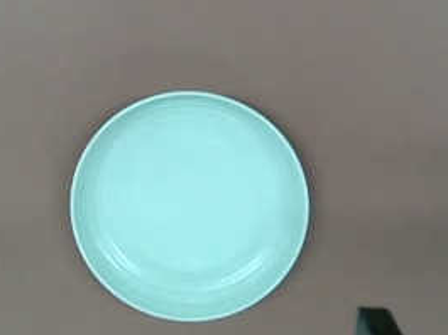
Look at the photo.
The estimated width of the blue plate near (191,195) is 19.9 centimetres.
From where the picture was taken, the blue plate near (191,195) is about 56.2 centimetres away.
